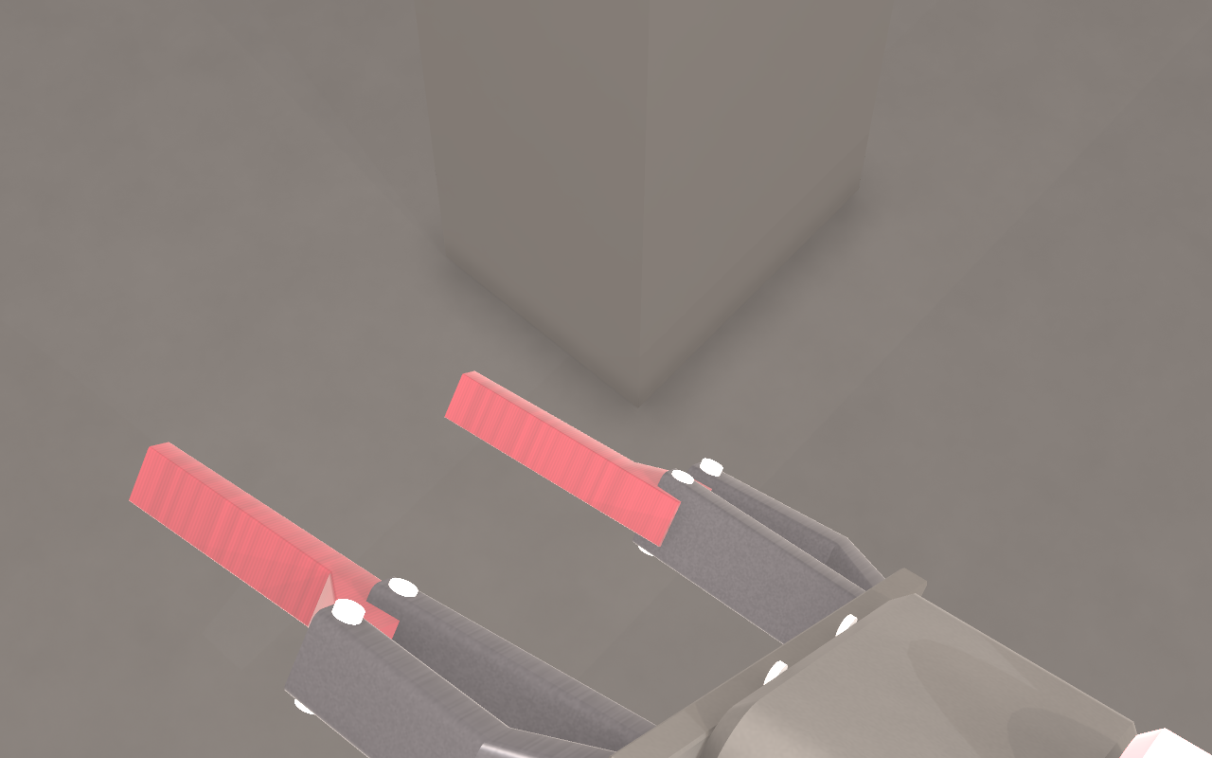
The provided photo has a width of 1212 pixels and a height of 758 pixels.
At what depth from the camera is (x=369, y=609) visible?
1.035 feet

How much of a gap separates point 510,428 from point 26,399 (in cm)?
124.6

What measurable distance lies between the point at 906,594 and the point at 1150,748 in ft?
0.269

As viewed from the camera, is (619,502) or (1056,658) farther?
(1056,658)

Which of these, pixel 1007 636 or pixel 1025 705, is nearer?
pixel 1025 705

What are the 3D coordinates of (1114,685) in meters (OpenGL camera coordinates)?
(0.357, -0.215, -1.489)

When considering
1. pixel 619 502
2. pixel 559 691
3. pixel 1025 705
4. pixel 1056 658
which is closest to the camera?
pixel 559 691

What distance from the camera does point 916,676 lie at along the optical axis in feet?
1.135

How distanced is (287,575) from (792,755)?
0.082 meters

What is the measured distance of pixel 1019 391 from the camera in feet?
5.253

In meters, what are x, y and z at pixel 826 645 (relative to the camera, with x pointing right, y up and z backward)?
(0.036, -0.044, -0.349)

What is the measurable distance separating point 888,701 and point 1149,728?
1.205 metres

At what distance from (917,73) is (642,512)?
54.35 inches

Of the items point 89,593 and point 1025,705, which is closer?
point 1025,705

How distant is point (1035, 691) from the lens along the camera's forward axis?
362mm

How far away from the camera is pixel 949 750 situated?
32.4 centimetres

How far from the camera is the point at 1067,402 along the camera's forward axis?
5.239 feet

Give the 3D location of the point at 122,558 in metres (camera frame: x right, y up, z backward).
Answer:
(-0.349, -0.130, -1.536)

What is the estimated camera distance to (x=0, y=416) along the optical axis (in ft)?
5.220

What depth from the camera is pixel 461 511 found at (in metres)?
1.554

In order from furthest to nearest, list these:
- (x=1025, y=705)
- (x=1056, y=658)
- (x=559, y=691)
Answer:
(x=1056, y=658) → (x=1025, y=705) → (x=559, y=691)

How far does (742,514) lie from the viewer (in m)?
0.409

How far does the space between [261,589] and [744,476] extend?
125.0 cm
